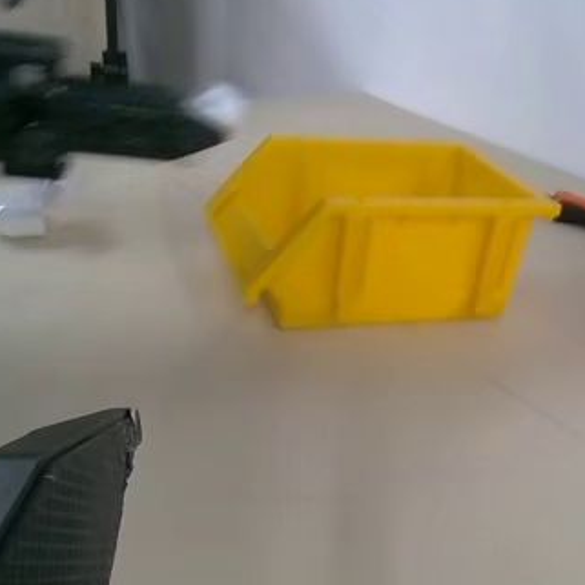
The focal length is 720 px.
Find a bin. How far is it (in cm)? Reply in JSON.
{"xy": [345, 232], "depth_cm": 38.0}
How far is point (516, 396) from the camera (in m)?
0.391
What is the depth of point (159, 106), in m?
0.318
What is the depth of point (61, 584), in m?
0.074
